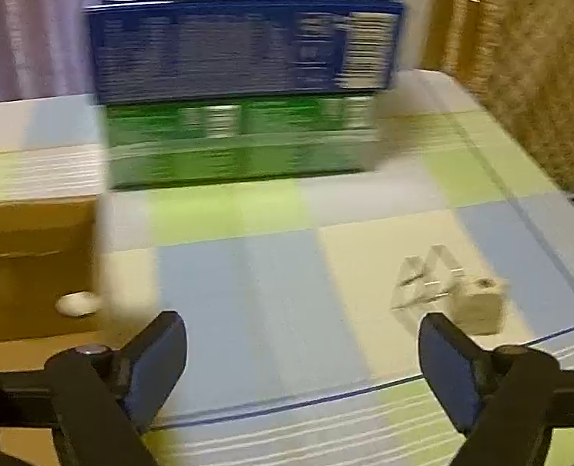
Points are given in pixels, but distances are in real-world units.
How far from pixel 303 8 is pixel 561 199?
35.5 centimetres

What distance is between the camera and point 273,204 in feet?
1.805

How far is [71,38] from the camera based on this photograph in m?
1.400

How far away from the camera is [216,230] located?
517mm

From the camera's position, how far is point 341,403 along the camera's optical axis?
39.3 cm

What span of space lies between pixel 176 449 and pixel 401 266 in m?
0.251

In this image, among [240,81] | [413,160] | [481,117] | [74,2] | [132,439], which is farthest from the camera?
[74,2]

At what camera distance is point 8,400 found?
0.275ft

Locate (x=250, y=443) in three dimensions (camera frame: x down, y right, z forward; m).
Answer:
(0.141, -0.025, 0.366)

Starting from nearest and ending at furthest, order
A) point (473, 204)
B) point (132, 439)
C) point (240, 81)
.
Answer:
point (132, 439)
point (240, 81)
point (473, 204)

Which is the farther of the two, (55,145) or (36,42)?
(36,42)

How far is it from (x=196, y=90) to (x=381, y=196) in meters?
0.212

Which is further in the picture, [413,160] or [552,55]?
[552,55]

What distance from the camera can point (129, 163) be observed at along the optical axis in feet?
1.715

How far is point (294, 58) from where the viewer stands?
486 mm

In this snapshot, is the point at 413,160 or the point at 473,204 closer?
the point at 473,204

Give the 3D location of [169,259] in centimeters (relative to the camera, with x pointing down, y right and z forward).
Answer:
(2.3, -10.1, 48.6)

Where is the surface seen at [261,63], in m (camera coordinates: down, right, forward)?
(-0.146, -0.023, 0.482)

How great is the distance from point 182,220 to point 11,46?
114.0 cm

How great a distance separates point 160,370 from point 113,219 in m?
0.413

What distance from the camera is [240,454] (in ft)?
1.179

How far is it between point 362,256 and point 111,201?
24.1 centimetres

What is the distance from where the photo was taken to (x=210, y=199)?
54.8 cm
